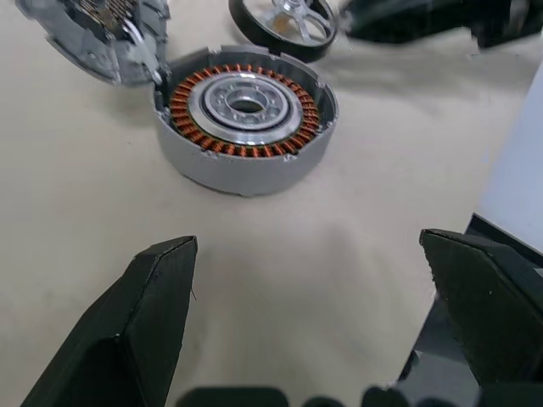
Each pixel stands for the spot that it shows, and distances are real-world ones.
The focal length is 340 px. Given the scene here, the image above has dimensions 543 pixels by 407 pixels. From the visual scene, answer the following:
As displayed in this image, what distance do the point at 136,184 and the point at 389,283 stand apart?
0.401 feet

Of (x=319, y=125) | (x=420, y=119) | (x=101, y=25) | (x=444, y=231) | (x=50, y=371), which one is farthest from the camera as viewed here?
(x=420, y=119)

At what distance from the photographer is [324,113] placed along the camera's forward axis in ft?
0.560

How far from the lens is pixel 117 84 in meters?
0.143

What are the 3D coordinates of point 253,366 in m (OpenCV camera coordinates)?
(-0.006, 0.057, 0.117)

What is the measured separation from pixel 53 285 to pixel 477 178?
220 mm

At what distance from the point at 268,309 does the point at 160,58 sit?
0.407 ft

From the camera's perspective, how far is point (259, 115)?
0.156m

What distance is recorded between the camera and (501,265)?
7.0 cm

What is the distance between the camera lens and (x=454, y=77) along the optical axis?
0.843 feet

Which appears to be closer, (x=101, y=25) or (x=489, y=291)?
(x=489, y=291)

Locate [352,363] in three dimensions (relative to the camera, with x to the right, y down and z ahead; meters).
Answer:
(0.030, 0.060, 0.125)

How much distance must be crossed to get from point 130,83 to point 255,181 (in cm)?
7.0

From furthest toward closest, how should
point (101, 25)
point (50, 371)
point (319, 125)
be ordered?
point (319, 125), point (101, 25), point (50, 371)

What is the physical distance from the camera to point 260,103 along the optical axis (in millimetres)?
164

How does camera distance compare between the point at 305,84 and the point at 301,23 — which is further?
the point at 301,23

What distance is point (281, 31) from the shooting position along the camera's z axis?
22.3cm

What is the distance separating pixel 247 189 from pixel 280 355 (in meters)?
0.071

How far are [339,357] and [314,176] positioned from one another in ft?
0.289

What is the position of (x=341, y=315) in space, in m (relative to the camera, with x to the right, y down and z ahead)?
(0.028, 0.045, 0.135)

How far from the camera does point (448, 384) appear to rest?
0.455 ft

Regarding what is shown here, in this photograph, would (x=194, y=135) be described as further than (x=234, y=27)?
No

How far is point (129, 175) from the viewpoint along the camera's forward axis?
0.154 metres
